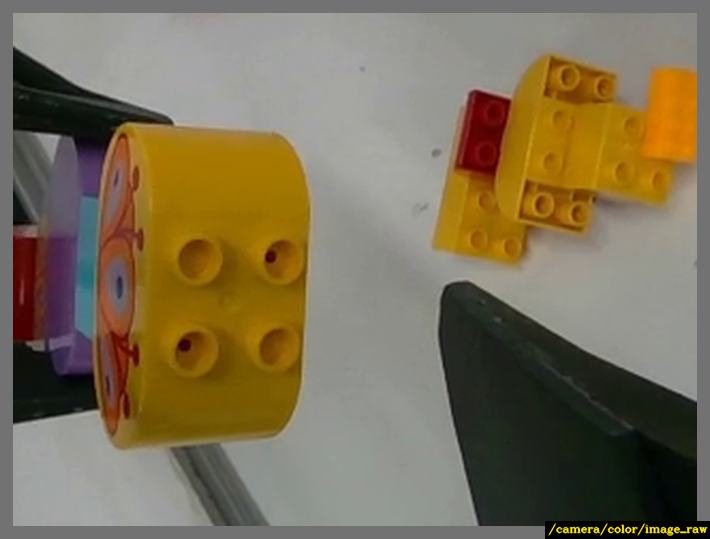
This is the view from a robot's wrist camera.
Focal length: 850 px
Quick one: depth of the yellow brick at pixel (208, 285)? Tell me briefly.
Its depth is about 5.9 inches.
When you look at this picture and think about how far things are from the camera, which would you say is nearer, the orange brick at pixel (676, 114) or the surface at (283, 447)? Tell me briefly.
That's the orange brick at pixel (676, 114).
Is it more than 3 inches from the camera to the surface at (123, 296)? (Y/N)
Y
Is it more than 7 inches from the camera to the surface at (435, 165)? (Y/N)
Y
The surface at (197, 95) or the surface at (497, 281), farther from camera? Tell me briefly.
I think the surface at (197, 95).
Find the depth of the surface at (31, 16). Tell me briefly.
Approximately 27.9 inches.
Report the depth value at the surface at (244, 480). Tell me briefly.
Maybe 18.5 inches.
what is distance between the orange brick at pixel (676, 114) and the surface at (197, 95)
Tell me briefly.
About 12.6 inches.
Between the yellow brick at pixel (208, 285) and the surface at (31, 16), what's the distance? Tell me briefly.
roughly 25.9 inches
